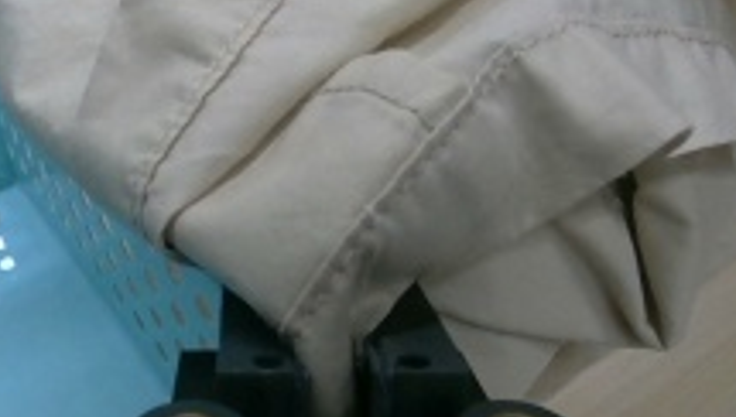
From the viewpoint of this photo, the point at x=145, y=25 is nine centimetres away.
The estimated distance from the point at x=145, y=25 to the point at x=227, y=391 is five centimetres.
For the point at x=470, y=223 versus the point at x=29, y=312, closer to the camera is the point at x=470, y=223.
